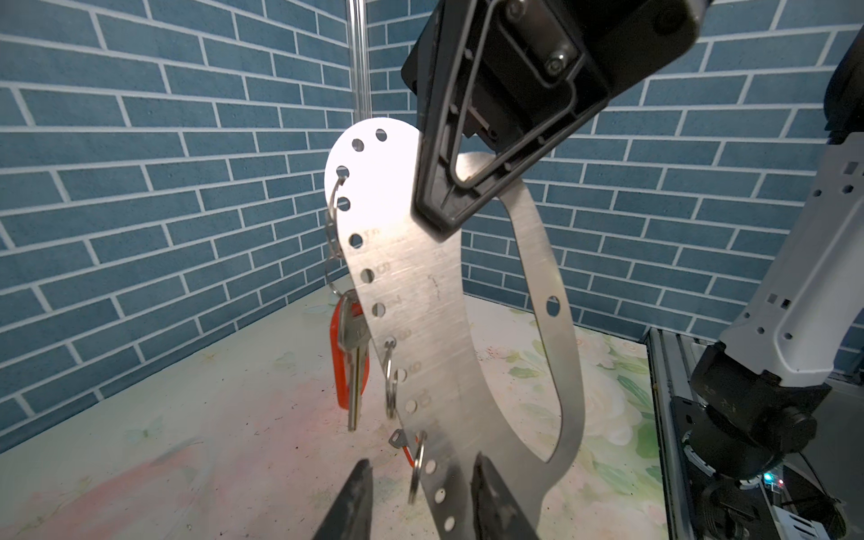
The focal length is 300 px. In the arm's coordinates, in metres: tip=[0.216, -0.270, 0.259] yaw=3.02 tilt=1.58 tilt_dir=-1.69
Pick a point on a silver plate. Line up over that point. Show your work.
Silver plate: pixel (412, 259)
Spot straight below the gripper: below the picture
Offset right in the picture: about -0.003 m
Offset up in the picture: about 0.039 m
Picture right, in the arm's axes = (cos(yaw), sin(yaw)) = (cos(3.02), sin(3.02)) = (-0.993, 0.121)
Picture up, in the arm's axes = (-sin(yaw), cos(yaw)) = (-0.121, -0.993)
Move = offset right * picture right + offset up * picture up = -0.003 * (-0.993, 0.121) + 0.039 * (-0.121, -0.993) = (-0.002, -0.039) m
Target = tip + move = (0.216, -0.270) + (-0.002, -0.039) = (0.214, -0.309) m
Length of the move = sqrt((-0.002)^2 + (-0.039)^2) = 0.039 m
Already lined up (within 0.02 m)? 0.039 >= 0.02, so no
